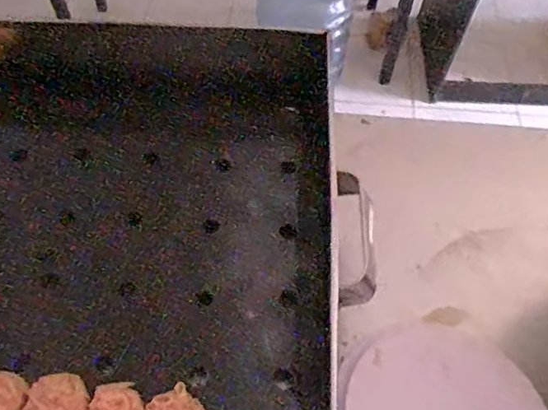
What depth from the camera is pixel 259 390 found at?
401 millimetres

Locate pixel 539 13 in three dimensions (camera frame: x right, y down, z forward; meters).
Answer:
(0.859, -0.634, 1.842)

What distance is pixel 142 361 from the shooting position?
408 mm

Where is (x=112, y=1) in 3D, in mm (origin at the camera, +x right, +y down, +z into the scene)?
(-632, -791, 1987)

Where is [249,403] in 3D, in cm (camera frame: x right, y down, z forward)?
(-2.1, 14.7, 39.7)

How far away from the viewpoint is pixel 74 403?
1.192 ft

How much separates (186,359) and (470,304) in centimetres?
28.4

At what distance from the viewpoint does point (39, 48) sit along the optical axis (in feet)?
1.482

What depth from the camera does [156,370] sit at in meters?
0.406

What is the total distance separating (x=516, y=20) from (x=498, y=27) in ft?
0.187

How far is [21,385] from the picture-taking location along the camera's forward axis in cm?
37.0

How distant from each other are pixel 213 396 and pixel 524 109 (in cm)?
155.0

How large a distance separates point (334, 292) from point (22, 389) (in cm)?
23.3

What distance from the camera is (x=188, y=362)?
0.409 m

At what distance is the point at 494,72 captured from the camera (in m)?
1.983

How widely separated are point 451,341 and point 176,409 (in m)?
0.208

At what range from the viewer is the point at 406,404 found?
0.383 m
